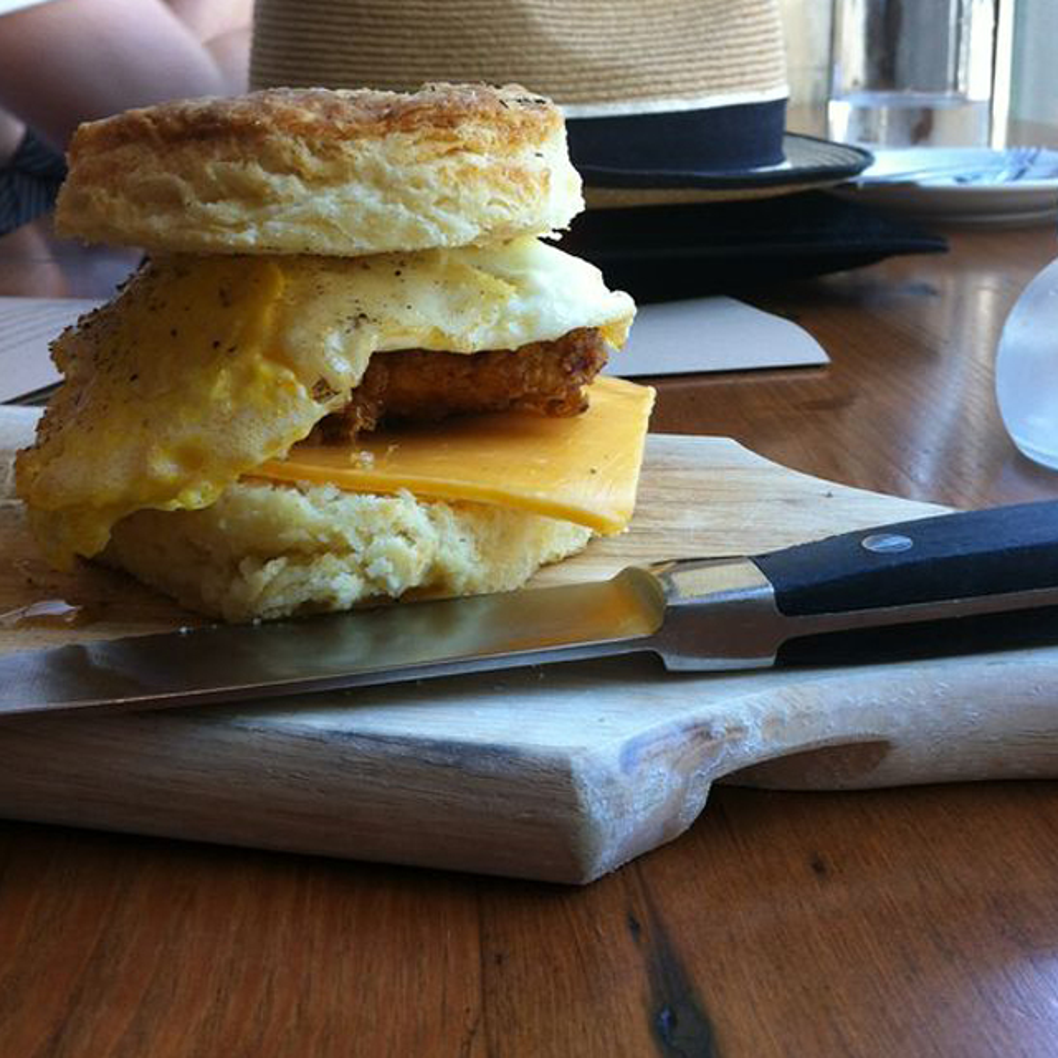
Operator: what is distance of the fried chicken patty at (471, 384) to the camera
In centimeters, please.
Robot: 40.4 cm
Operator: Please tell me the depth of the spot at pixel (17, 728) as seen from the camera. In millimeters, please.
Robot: 341 mm
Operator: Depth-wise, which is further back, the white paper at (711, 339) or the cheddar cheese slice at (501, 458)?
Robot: The white paper
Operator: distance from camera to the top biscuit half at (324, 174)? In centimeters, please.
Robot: 36.4 cm
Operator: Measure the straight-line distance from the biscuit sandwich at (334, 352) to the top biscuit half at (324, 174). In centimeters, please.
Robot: 3.0 cm
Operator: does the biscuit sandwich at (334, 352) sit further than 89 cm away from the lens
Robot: No
